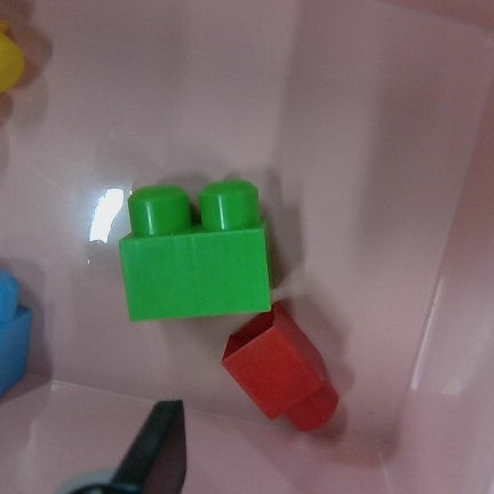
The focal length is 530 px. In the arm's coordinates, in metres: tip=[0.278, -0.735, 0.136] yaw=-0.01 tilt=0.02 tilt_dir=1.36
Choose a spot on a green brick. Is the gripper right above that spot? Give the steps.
Green brick: pixel (185, 270)
Going straight down, the gripper lands at: (327, 312)
Gap right in the image ≈ -0.062 m
Gap up in the image ≈ 0.030 m
Image right, in the arm's axes = (cos(yaw), sin(yaw)) = (cos(-0.01), sin(-0.01)) = (1.000, -0.010)
Image up, in the arm's axes = (-sin(yaw), cos(yaw)) = (0.010, 1.000)
Move = gap right × image right + gap up × image up = -0.062 × (1.000, -0.010) + 0.030 × (0.010, 1.000) = (-0.062, 0.031) m
New position = tip + move = (0.278, -0.735) + (-0.062, 0.031) = (0.216, -0.704) m
Distance to move = √((-0.062)² + 0.031²) = 0.069 m
Lined up (within 0.02 m)? 0.069 ≥ 0.02, so no
